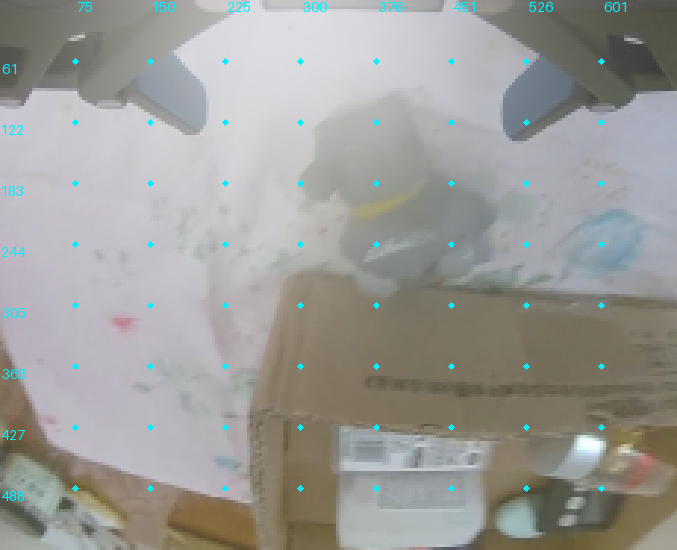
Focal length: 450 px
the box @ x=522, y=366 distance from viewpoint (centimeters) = 15.6
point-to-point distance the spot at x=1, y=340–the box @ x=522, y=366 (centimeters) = 32.8
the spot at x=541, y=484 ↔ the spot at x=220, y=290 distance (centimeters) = 24.7
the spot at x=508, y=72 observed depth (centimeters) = 14.4
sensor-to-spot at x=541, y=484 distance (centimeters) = 27.3
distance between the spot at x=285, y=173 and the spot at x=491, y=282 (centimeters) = 10.0
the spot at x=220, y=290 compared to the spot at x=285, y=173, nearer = spot at x=285, y=173
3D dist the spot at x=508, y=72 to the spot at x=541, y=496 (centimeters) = 26.5
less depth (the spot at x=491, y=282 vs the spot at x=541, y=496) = spot at x=491, y=282
